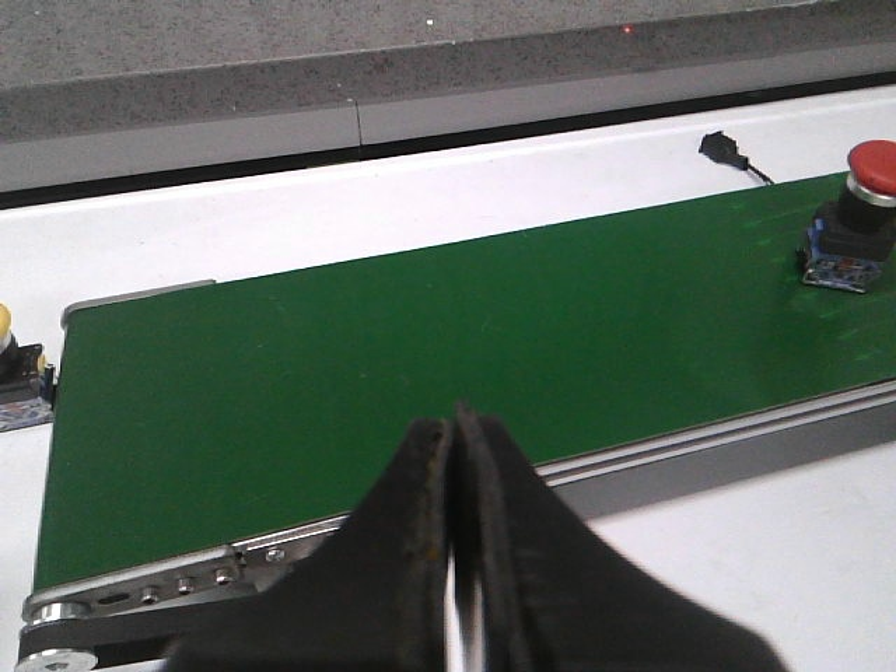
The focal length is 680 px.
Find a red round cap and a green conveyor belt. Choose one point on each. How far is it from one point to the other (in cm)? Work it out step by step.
Red round cap: at (872, 160), depth ≈ 33.6 cm
Green conveyor belt: at (234, 409), depth ≈ 32.2 cm
Offset across the image ≈ 32.8 cm
Depth offset = 33.6 - 32.2 = 1.4 cm
Total distance = √(offset across the image² + depth offset²) = √(32.8² + 1.4²) = 32.8 cm
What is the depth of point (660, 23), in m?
0.526
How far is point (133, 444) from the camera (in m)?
0.310
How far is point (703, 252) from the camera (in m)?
0.391
